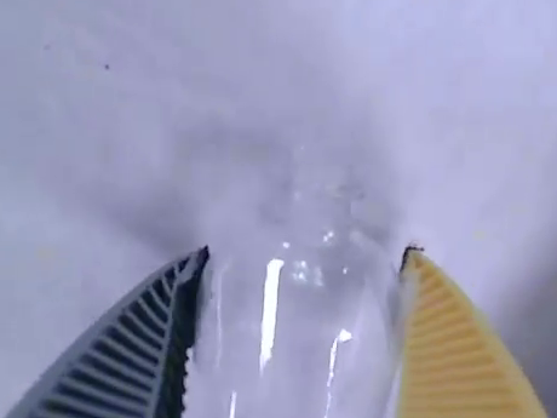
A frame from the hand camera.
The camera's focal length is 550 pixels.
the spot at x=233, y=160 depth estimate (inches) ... 4.6
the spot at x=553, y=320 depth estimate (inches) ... 5.4
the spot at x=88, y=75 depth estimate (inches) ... 4.3
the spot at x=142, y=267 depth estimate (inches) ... 4.9
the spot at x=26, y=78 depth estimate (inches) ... 4.2
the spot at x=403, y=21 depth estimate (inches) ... 4.3
